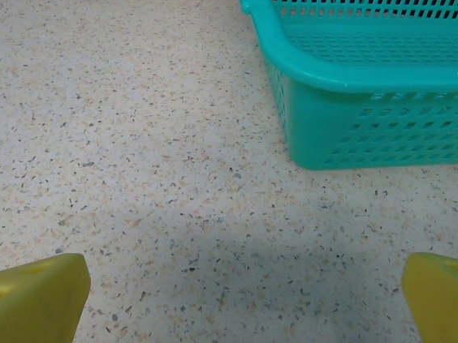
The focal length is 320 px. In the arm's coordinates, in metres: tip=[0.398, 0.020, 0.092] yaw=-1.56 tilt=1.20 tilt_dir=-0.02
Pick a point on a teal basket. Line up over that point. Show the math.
Teal basket: pixel (378, 43)
Where the gripper would land: (230, 336)
Error right in the picture ≈ 0.154 m
Error up in the picture ≈ 0.280 m
Picture right, in the arm's axes = (cos(yaw), sin(yaw)) = (cos(-1.56), sin(-1.56)) = (0.011, -1.000)
Picture up, in the arm's axes = (-sin(yaw), cos(yaw)) = (1.000, 0.011)
Move = error right * picture right + error up * picture up = 0.154 * (0.011, -1.000) + 0.280 * (1.000, 0.011) = (0.282, -0.151) m
Target = tip + move = (0.398, 0.020) + (0.282, -0.151) = (0.680, -0.131) m
Length of the move = sqrt(0.282^2 + (-0.151)^2) = 0.320 m
Lined up already (within 0.02 m)? 0.320 >= 0.02, so no
